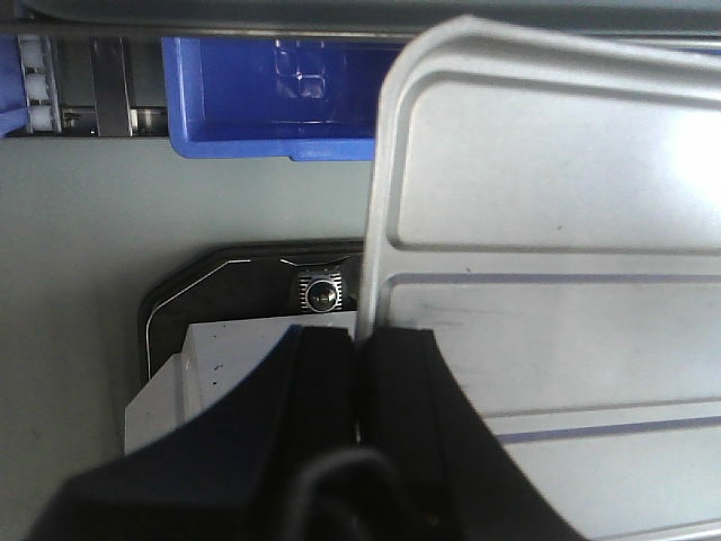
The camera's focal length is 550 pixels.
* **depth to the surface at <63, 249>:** 34.5 in
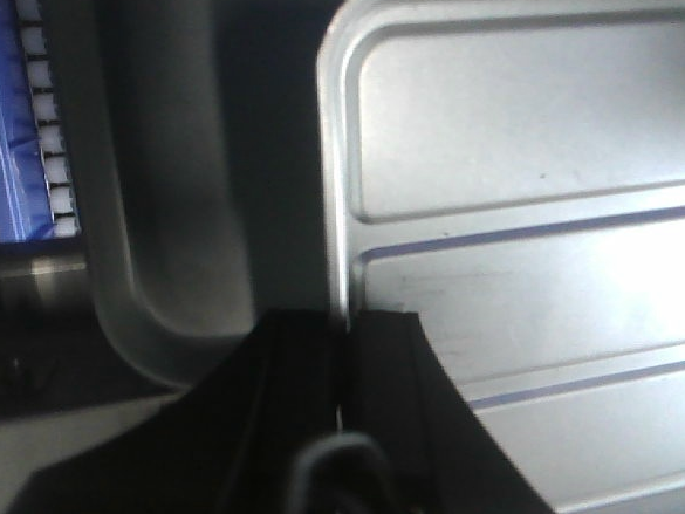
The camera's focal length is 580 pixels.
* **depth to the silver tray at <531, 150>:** 5.1 in
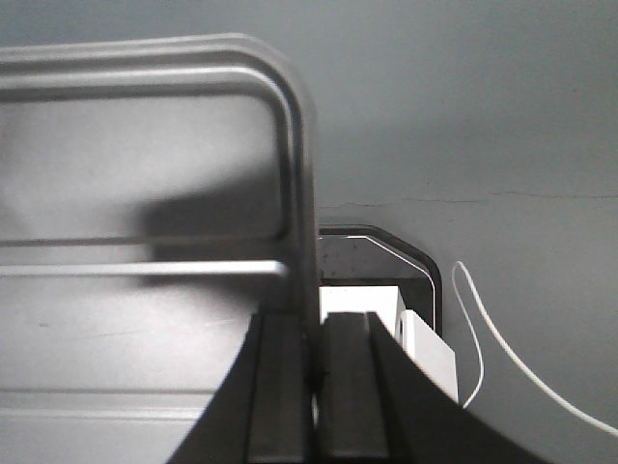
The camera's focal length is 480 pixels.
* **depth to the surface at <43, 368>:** 6.4 in
